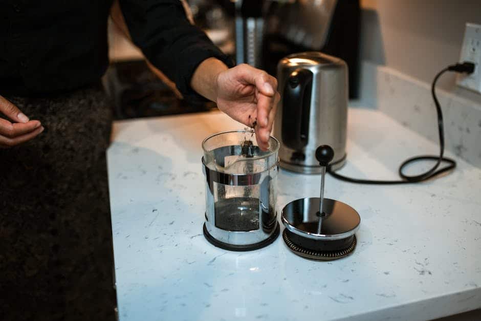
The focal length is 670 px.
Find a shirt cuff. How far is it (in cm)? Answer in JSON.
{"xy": [192, 67], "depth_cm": 117.3}
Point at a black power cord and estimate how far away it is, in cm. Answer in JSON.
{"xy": [409, 161], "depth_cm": 126.9}
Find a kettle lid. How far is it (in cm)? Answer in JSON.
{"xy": [310, 59], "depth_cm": 119.4}
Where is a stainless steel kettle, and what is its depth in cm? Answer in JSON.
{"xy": [311, 110], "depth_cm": 119.6}
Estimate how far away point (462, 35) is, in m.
1.272
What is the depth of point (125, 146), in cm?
137.1
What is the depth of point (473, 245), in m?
1.032
